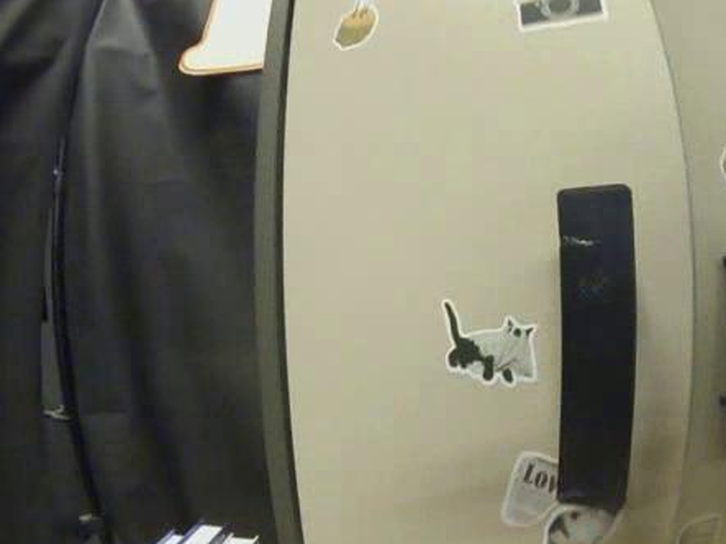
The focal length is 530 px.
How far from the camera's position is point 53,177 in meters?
0.67

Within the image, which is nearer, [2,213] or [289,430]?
[289,430]

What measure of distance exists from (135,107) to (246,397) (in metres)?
0.53

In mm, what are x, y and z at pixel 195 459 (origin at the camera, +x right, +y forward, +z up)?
(-252, 696, -303)

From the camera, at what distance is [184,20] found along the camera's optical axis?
0.72 meters

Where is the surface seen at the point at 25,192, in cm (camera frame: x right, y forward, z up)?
(-47.9, 62.7, 14.2)

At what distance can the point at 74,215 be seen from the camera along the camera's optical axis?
0.69 m

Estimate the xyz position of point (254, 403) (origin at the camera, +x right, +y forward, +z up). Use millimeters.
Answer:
(-154, 701, -205)

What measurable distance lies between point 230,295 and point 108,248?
7.98 inches

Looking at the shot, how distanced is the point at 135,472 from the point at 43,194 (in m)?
0.48

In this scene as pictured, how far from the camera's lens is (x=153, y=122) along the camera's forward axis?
72.5 centimetres

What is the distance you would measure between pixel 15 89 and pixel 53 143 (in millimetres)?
119

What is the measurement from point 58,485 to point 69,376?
192 mm

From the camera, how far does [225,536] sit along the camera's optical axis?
0.51 meters

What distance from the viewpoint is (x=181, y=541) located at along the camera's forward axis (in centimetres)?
47.9

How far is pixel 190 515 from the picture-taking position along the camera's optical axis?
0.69m

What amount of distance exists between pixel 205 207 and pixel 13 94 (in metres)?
0.36

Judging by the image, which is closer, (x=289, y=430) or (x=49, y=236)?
(x=289, y=430)

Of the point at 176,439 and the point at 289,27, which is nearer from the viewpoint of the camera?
the point at 289,27

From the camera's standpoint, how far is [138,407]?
689mm

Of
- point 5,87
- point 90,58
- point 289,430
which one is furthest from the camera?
point 90,58

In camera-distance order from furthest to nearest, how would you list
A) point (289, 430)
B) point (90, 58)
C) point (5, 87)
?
point (90, 58), point (5, 87), point (289, 430)

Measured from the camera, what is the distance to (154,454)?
0.69 m
